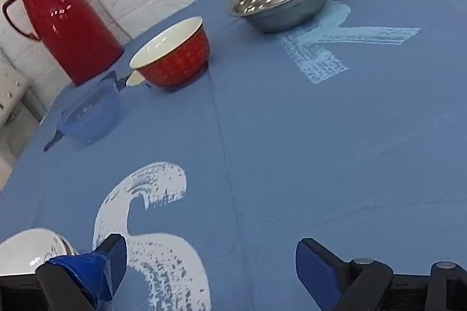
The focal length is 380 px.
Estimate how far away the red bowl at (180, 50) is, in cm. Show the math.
Physical size: about 9.1 cm
Edge pixels: (142, 75), (207, 37)
Size in pixels = sqrt((207 - 142)^2 + (75 - 37)^2) = 75 px
Depth = focal length * physical size / size in pixels = 380 * 9.1 / 75 = 46.1 cm
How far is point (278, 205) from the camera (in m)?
0.242
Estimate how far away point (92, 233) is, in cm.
33.2
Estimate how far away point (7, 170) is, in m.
0.770
